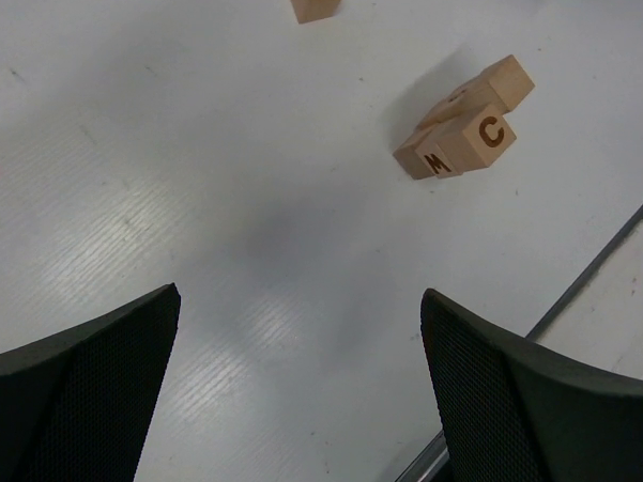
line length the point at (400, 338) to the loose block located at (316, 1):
274 mm
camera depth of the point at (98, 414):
95 mm
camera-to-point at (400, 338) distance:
362 mm
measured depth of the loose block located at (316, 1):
304 mm
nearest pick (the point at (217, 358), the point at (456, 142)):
the point at (456, 142)
